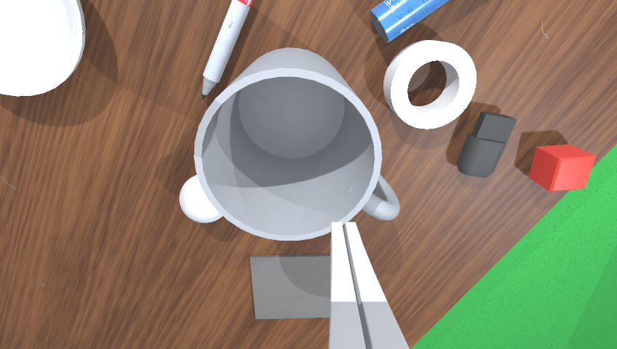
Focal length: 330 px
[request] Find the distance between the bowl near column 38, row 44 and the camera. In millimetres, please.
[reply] Maybe 196 mm.
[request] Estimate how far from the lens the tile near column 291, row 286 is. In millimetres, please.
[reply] Approximately 287 mm.
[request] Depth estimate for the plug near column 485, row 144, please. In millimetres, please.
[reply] I'd estimate 221 mm.
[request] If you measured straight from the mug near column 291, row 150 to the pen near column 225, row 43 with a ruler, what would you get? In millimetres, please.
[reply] 80 mm or so.
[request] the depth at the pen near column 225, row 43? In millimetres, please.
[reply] About 193 mm from the camera.
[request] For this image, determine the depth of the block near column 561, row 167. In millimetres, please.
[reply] About 220 mm from the camera.
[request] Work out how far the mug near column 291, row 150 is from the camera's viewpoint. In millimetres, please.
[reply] 230 mm or so.
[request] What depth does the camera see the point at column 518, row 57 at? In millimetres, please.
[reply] Maybe 212 mm.
